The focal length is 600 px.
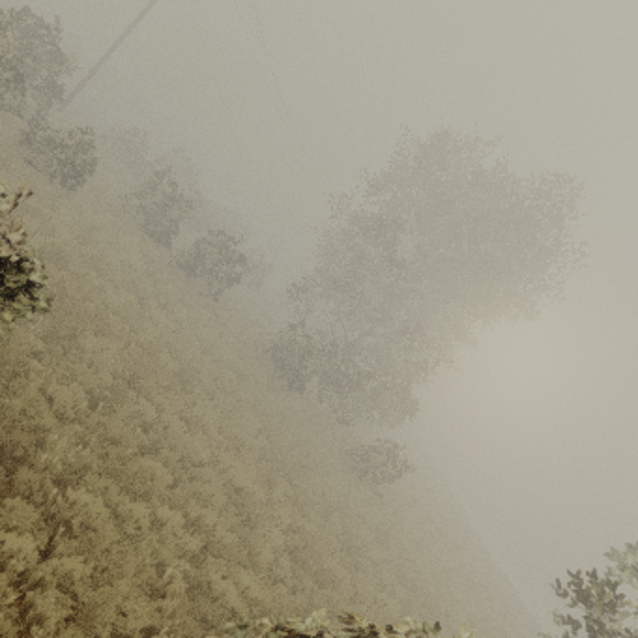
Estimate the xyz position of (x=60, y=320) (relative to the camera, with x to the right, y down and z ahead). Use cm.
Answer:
(-488, 6, 1088)

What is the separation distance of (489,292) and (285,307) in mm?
34222

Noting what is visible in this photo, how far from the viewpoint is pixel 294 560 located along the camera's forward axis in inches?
469

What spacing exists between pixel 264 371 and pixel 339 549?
10875 mm

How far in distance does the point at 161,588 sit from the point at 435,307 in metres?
24.8

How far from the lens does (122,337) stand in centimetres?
1369

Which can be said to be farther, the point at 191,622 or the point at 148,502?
the point at 148,502

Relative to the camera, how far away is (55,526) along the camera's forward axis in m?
6.74

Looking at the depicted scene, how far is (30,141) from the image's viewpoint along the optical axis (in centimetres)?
1952

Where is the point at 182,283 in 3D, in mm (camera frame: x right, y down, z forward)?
(-5516, -1274, 23839)

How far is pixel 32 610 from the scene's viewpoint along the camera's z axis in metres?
5.41

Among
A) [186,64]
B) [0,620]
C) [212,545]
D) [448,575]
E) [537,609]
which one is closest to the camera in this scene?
[0,620]

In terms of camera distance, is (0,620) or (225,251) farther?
(225,251)

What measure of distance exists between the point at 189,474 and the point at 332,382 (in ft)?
52.5

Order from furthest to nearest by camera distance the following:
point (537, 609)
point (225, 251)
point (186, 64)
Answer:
point (186, 64), point (537, 609), point (225, 251)

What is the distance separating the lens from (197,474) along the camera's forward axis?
11.2 metres

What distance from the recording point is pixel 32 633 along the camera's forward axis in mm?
4873

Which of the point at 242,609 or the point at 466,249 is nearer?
the point at 242,609

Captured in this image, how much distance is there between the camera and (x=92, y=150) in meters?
19.5

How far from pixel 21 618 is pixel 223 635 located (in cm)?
250

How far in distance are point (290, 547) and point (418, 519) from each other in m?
18.0

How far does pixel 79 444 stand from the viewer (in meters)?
8.79
